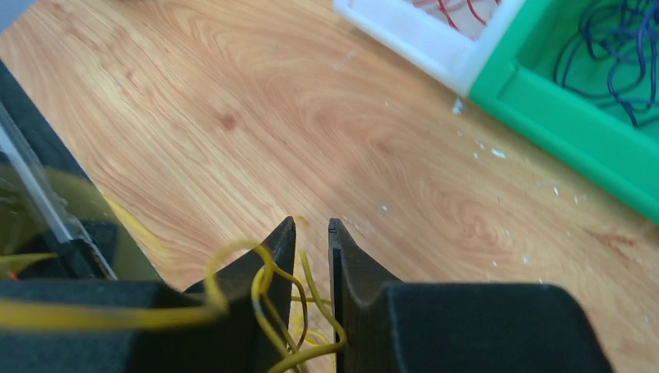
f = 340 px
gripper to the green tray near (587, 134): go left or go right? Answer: right
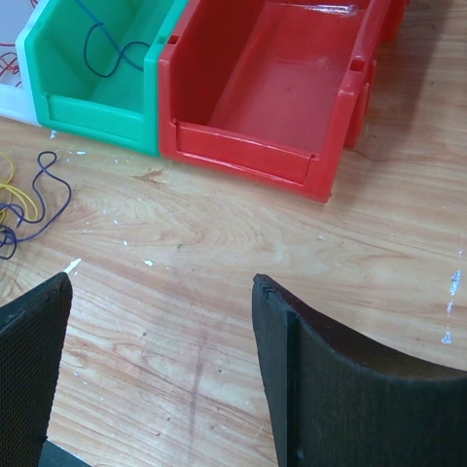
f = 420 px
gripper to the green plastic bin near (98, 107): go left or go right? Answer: left
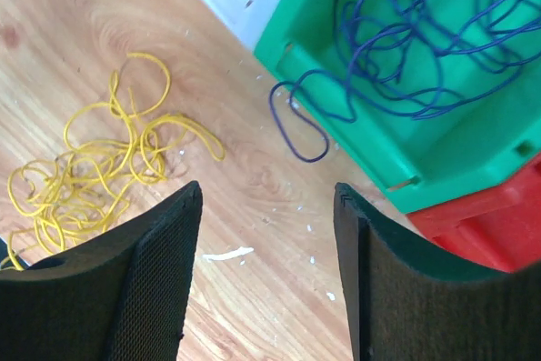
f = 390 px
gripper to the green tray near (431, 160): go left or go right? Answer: right
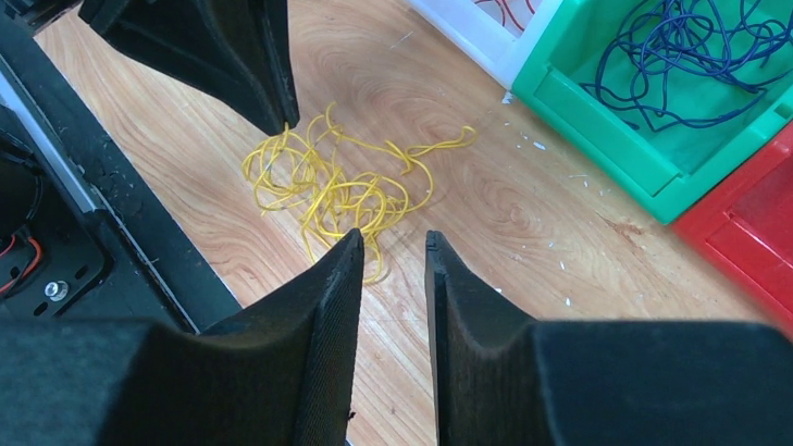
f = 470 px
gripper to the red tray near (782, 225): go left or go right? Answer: right
